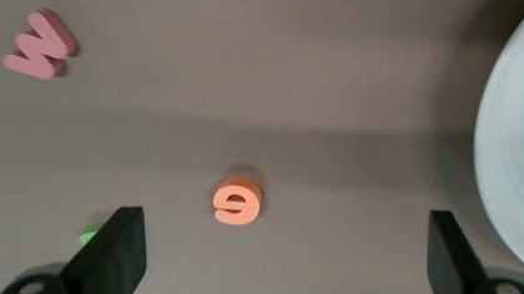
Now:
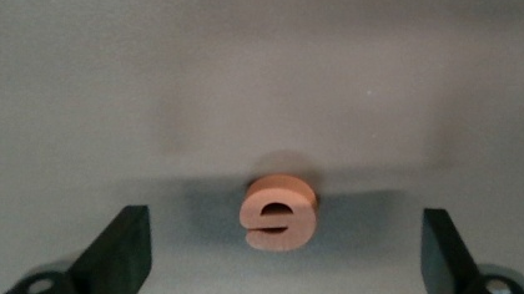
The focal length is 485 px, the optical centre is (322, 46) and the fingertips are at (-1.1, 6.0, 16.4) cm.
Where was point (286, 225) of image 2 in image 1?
[241, 209]
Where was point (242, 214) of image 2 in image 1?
[215, 199]
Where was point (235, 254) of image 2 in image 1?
[206, 224]
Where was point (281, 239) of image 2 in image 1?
[236, 217]
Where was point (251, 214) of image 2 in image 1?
[220, 200]
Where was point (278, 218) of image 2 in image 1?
[237, 204]
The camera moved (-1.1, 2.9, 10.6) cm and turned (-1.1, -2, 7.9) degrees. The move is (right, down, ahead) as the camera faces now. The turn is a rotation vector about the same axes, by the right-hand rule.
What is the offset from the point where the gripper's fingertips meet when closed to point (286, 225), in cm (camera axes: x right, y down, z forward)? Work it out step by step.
Match in image 1: (241, 209)
Lens distortion: small
Corrected for the turn = (241, 209) rotated by (1.1, 2, -7.9) degrees = (281, 206)
Parallax in y = 206 - 225 = -19 px
Pixels from centre = 206 - 46 = 160 px
Depth = (focal length · move down - pixels from centre · move ahead) / parallax = (485 · 2.9 - 160 · 10.6) / (-19) = (1406.5 - 1696) / (-19) = -289.5 / (-19) = 15.2 cm
Right of the camera = (x - centre x) · depth / focal length = (286 - 322) · 15.2 / 485 = -1.1 cm
Down from the camera = (y - centre y) · depth / focal length = (225 - 46) · 15.2 / 485 = 5.6 cm
Offset = (right, down, depth) - fingertips = (-1.1, 5.6, 15.2) - (-1.1, 6.0, 16.4) = (0.0, -0.4, -1.2) cm
Is that point where the fingertips would close? yes
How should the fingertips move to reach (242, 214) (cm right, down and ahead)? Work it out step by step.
Match in image 1: (215, 199)
Lens distortion: small
Corrected for the turn = (215, 199) rotated by (1.1, 2, -7.9) degrees = (254, 200)
Parallax in y = 200 - 214 = -14 px
Pixels from centre = 200 - 46 = 154 px
Depth = (focal length · move down - pixels from centre · move ahead) / parallax = (485 · 2.9 - 154 · 10.6) / (-14) = (1406.5 - 1632.4) / (-14) = -225.9 / (-14) = 16.1 cm
Right of the camera = (x - centre x) · depth / focal length = (242 - 322) · 16.1 / 485 = -2.7 cm
Down from the camera = (y - centre y) · depth / focal length = (214 - 46) · 16.1 / 485 = 5.6 cm
Offset = (right, down, depth) - fingertips = (-2.7, 5.6, 16.1) - (-1.1, 6.0, 16.4) = (-1.6, -0.4, -0.3) cm
Is that point where the fingertips would close? yes
